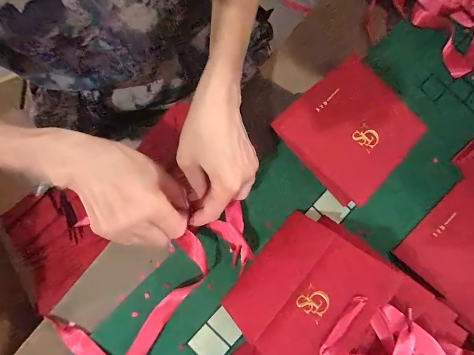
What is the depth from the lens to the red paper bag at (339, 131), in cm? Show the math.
Opposite edges: (303, 93), (385, 180)
Physical size across the view ≈ 15.0 cm
Size in the image = √((385 - 303)² + (180 - 93)²) = 120 px
Focal length ≈ 290 px
Distance = focal length · physical size / size in the image = 290 · 15.0 / 120 = 36.2 cm
